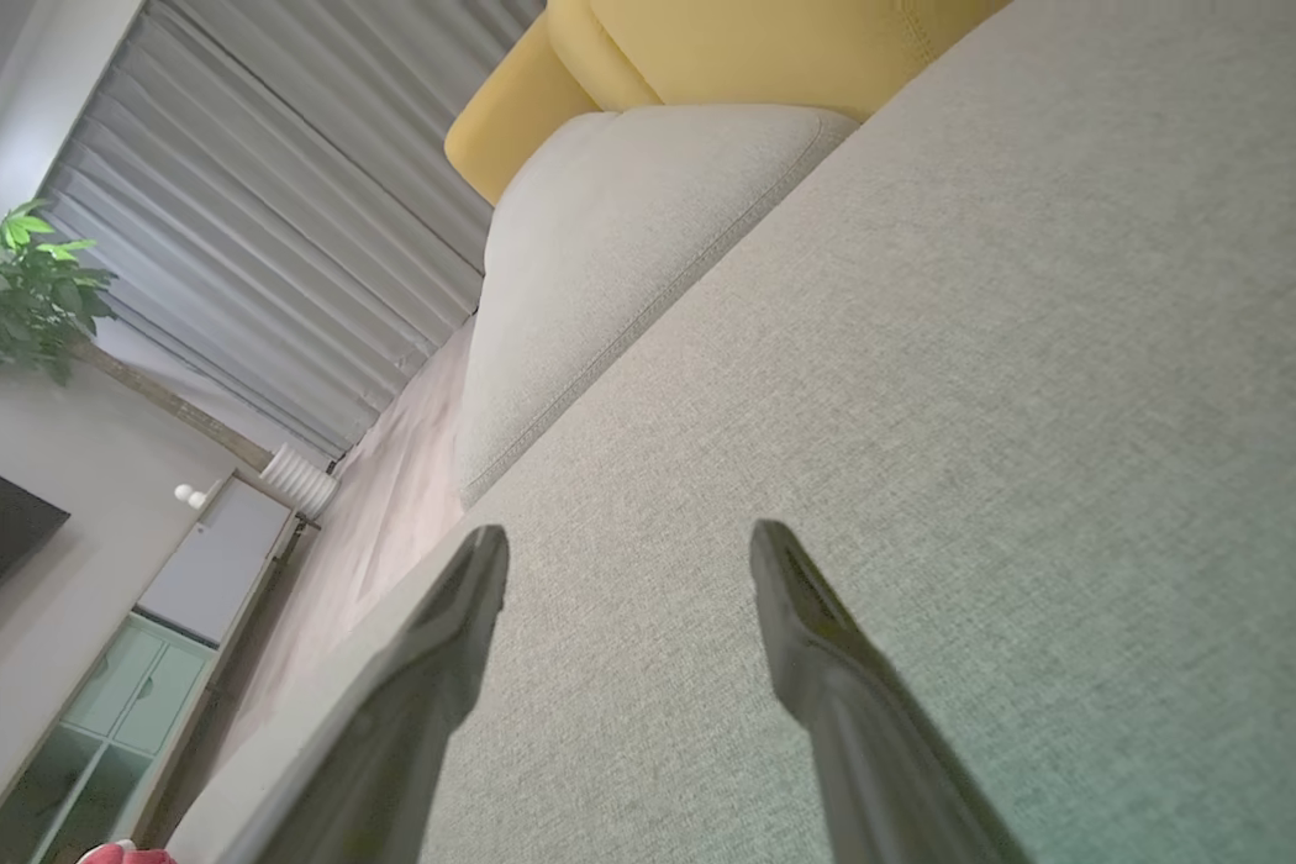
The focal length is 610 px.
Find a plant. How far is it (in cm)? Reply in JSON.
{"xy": [4, 290], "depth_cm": 256.7}
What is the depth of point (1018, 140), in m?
0.243
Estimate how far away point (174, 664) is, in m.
2.096
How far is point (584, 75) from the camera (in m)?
2.041
